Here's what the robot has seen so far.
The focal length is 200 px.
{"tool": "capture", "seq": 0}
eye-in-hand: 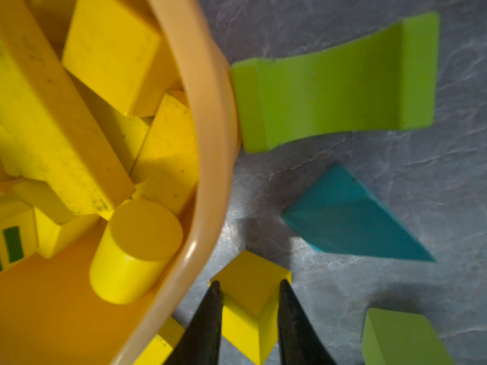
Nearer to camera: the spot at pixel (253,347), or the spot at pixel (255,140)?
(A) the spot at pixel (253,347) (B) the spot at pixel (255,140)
(B) the spot at pixel (255,140)
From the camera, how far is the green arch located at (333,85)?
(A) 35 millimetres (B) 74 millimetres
(B) 74 millimetres
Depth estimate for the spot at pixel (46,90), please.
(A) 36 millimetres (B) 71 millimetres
(B) 71 millimetres
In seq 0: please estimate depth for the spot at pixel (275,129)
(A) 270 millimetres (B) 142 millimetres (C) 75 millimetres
(C) 75 millimetres
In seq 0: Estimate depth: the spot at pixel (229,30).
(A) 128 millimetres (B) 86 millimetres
(B) 86 millimetres
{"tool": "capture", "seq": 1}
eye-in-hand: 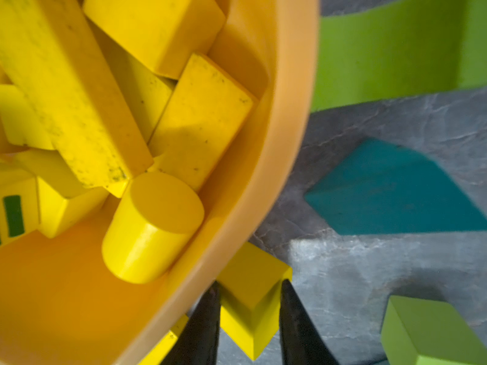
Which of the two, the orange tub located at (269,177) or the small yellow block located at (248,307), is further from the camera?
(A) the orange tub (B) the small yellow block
(B) the small yellow block
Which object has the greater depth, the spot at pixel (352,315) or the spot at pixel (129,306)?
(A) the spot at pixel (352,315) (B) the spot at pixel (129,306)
(A) the spot at pixel (352,315)
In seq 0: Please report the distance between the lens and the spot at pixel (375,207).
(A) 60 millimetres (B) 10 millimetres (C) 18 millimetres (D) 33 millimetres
(A) 60 millimetres
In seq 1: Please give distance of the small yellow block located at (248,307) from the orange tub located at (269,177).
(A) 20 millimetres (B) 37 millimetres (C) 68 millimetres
(C) 68 millimetres
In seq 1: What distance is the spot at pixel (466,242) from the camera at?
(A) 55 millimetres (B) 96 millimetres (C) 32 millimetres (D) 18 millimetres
(B) 96 millimetres
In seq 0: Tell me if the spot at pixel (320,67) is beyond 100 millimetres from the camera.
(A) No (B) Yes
(A) No
